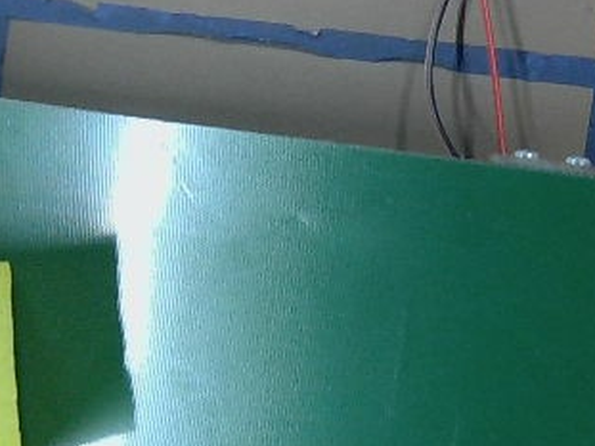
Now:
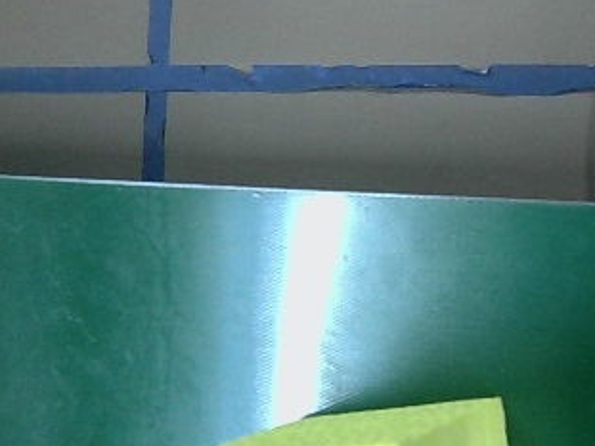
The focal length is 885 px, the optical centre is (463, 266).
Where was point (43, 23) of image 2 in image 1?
out of view
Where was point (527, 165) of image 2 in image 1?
[346, 121]
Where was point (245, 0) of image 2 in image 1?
out of view
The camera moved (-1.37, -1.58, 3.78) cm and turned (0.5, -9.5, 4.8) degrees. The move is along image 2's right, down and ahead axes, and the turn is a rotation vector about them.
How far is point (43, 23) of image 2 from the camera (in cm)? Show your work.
Same point in image 1: out of view, so can't triangulate
Depth ≈ 36.0 cm
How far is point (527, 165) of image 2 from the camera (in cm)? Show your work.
Same point in image 1: (346, 121)
Lens distortion: small
Without the rotation = (346, 121) rotated by (-0.5, 9.5, -4.8) degrees = (482, 134)
Parallax in x = 482 - 527 = -45 px
Pixels from centre = 482 - 463 = 19 px
Depth = (focal length * move right - pixels from centre * move ahead) / parallax = (885 * (-1.37) - 19 * 3.78) / (-45) = (-1212.45 - 71.82) / (-45) = -1284.27 / (-45) = 28.5 cm
